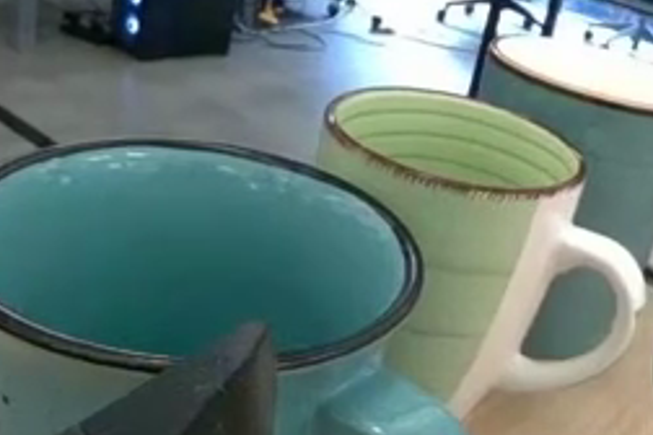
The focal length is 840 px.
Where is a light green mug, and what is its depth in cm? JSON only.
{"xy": [475, 216], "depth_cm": 24.6}
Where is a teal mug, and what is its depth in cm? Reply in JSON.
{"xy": [120, 247], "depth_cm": 22.8}
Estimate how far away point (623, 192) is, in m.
0.322
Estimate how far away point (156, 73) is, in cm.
327.6
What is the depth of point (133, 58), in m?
3.410
